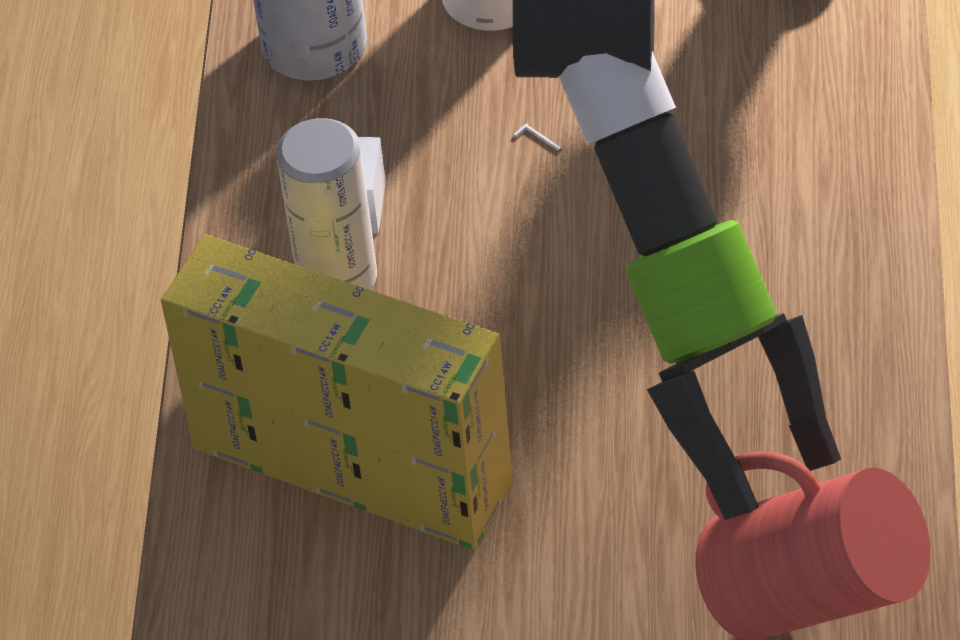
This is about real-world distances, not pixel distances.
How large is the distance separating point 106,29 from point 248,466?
4.025ft

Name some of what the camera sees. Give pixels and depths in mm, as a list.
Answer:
- mug [812, 551]: 1821 mm
- hex key [537, 135]: 2173 mm

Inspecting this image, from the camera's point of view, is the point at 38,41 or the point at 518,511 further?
the point at 38,41

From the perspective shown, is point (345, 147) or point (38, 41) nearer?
point (345, 147)

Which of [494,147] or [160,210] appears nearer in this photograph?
[494,147]

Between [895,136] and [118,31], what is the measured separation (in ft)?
3.933

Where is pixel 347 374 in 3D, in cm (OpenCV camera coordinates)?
(-7.8, 3.2, 188.1)

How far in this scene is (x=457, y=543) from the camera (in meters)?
1.974

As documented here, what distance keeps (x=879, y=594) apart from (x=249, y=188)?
1.875 ft

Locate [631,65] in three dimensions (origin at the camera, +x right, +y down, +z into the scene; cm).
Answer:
(8.7, -14.6, 183.9)

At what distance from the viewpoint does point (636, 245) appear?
186.2 cm

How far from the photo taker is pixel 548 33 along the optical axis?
1.831 m

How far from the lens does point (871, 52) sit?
7.234 ft

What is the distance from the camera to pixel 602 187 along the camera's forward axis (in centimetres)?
214.5

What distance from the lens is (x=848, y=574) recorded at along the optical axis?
181.0cm

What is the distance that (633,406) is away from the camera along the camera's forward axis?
2033 mm

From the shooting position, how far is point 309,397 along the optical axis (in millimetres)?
1920

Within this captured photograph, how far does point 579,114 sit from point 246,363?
25.5 cm
